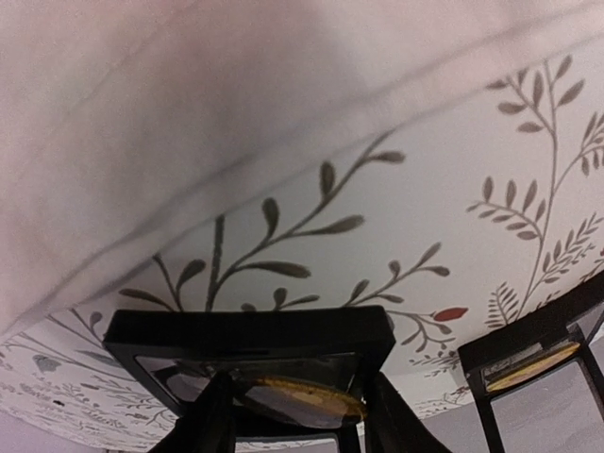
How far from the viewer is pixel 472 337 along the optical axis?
0.10 metres

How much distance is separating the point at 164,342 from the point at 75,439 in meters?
0.42

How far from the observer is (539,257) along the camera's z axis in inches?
2.70

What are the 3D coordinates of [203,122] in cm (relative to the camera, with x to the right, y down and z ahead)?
(-1.3, -1.3, 4.0)

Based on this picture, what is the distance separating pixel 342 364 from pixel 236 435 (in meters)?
0.06

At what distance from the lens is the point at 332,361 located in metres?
0.07

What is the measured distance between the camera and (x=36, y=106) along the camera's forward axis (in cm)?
3.4

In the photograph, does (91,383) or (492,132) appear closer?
(492,132)

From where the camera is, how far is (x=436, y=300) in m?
0.07

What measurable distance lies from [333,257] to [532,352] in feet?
0.30

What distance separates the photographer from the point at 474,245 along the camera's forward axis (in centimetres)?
6.2

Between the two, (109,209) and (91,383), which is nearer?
(109,209)

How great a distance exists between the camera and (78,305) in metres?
0.07

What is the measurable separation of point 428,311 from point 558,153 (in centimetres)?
5.1

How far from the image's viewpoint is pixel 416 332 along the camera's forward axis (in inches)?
3.40

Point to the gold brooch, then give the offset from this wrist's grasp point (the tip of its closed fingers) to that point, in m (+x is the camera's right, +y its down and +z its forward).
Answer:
(302, 397), offset (0.001, -0.005, -0.014)

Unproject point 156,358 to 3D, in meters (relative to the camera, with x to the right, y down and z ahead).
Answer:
(-0.035, 0.034, 0.069)

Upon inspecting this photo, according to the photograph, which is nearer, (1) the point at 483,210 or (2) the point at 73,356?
(1) the point at 483,210

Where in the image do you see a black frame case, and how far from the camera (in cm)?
(250,330), 6.9 cm
